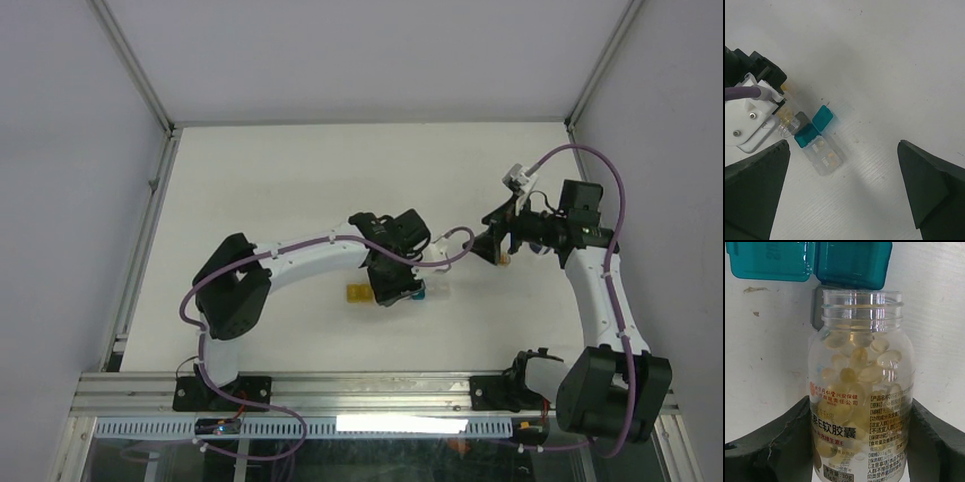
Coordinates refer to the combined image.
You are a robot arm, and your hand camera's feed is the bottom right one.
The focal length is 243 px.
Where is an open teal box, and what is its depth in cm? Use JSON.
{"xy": [852, 257], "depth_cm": 12.6}
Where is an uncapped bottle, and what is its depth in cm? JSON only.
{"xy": [861, 362], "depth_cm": 9.4}
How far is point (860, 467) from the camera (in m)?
0.107
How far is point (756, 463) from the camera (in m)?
0.061
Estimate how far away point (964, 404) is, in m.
0.210
